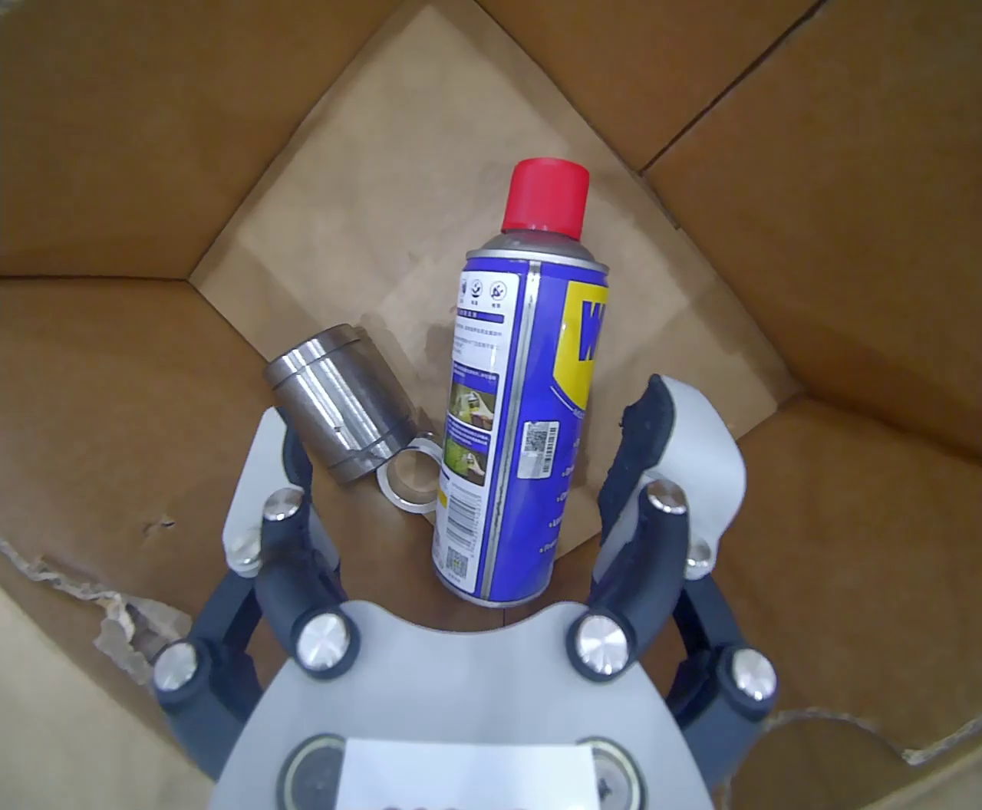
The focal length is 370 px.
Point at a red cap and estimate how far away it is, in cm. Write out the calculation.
Location: (547, 195)
Endpoints: (509, 191), (585, 203)
Size in the image = √((585 − 509)² + (203 − 191)²) = 77 px
Actual size ≈ 3.0 cm
Depth = focal length × actual size ÷ size in the image = 370 × 3.0 ÷ 77 = 14.4 cm
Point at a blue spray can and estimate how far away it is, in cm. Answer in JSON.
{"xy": [533, 291], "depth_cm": 13.1}
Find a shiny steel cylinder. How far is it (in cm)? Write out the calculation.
Location: (346, 403)
Endpoints: (307, 340), (382, 463)
Size in the image = √((382 − 307)² + (463 − 340)²) = 144 px
Actual size ≈ 6.9 cm
Depth = focal length × actual size ÷ size in the image = 370 × 6.9 ÷ 144 = 17.7 cm
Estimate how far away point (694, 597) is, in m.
0.073
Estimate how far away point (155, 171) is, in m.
0.149
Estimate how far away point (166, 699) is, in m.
0.062
